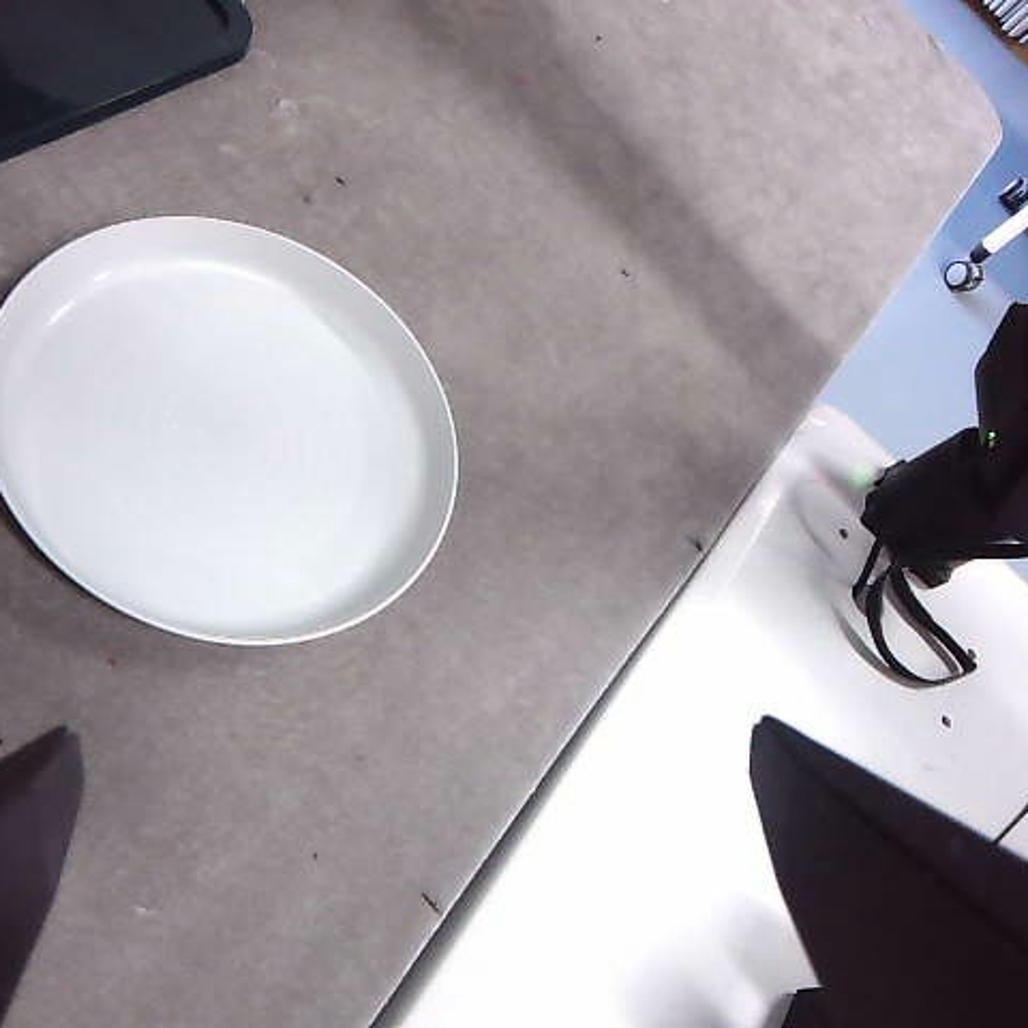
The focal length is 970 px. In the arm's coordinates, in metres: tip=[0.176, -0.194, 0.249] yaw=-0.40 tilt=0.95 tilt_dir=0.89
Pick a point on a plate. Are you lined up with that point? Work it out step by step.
Plate: at (215, 427)
Going straight down, the gripper lands at: (165, 963)
Gap right in the image ≈ -0.008 m, after correcting for the viewing angle (in raw pixels, the point is right of the landing spot)
Gap up in the image ≈ 0.194 m
Image right, in the arm's axes = (cos(yaw), sin(yaw)) = (cos(-0.40), sin(-0.40)) = (0.921, -0.389)
Image up, in the arm's axes = (-sin(yaw), cos(yaw)) = (0.389, 0.921)
Move = gap right × image right + gap up × image up = -0.008 × (0.921, -0.389) + 0.194 × (0.389, 0.921) = (0.068, 0.182) m
New position = tip + move = (0.176, -0.194) + (0.068, 0.182) = (0.244, -0.012) m
Length of the move = √(0.068² + 0.182²) = 0.194 m
Lined up (within 0.02 m)? 0.194 ≥ 0.02, so no
